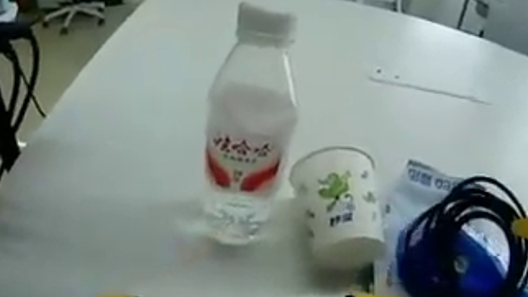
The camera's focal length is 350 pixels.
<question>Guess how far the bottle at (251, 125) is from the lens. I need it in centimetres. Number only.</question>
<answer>18.8</answer>
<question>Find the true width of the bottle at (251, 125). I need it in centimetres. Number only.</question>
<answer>4.9</answer>
